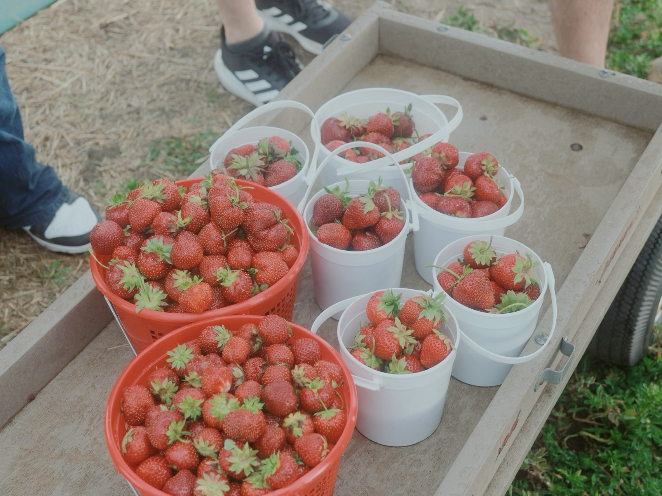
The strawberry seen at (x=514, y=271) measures 0.039 m across.
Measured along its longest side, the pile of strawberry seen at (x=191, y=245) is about 0.212 m.
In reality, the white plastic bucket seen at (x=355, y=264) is 0.107 m wide.
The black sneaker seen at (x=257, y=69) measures 0.099 m across.
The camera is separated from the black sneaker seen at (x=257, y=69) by 1.751 m.
